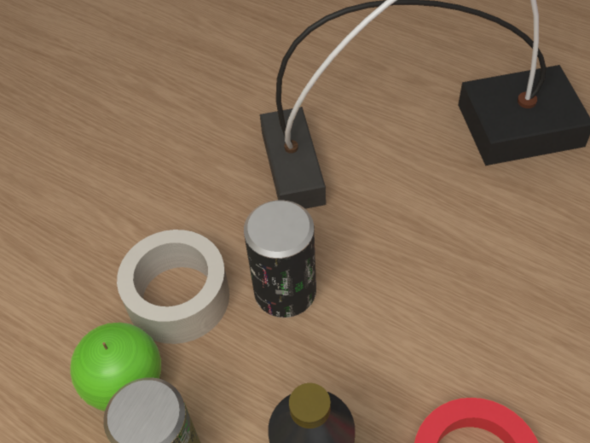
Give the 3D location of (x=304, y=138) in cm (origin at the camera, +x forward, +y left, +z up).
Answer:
(90.1, -1.1, 9.5)

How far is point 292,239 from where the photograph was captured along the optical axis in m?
0.717

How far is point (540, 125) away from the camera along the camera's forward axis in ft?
2.921

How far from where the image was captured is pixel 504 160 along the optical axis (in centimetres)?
91.1

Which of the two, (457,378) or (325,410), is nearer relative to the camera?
(325,410)

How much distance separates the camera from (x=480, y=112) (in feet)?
2.971

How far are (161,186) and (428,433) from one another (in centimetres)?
41.9

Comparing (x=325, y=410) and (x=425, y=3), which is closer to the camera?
(x=325, y=410)

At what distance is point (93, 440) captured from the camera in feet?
2.430

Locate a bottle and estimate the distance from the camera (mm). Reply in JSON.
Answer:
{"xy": [311, 438], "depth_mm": 575}

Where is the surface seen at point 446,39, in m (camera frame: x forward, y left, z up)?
(1.041, -0.202, 0.242)

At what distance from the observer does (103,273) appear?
33.44 inches

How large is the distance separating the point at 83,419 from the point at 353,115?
476 mm

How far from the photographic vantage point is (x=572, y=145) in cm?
91.4

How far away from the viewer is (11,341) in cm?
80.6

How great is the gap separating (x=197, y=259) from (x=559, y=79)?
480 millimetres

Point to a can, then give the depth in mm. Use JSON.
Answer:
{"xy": [154, 434], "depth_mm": 615}

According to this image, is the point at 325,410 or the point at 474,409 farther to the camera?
the point at 474,409

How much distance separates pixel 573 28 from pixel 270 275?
58.8cm
